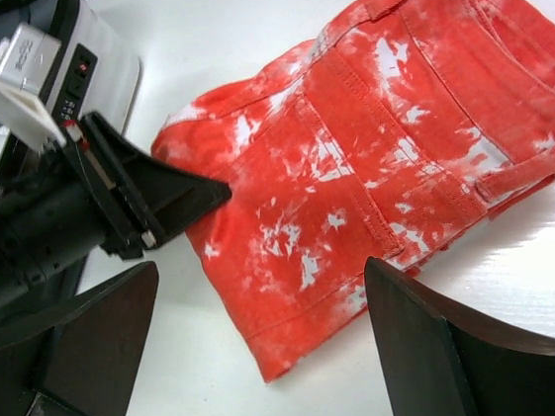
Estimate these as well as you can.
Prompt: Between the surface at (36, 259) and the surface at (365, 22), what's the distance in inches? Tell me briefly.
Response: approx 10.9 inches

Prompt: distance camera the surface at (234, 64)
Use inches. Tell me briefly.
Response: About 16.2 inches.

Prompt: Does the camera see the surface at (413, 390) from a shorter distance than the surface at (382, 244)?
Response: Yes.

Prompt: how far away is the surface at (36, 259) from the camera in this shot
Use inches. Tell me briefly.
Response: Somewhere near 8.9 inches.

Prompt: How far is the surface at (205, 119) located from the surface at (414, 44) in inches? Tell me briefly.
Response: 6.8 inches or so.

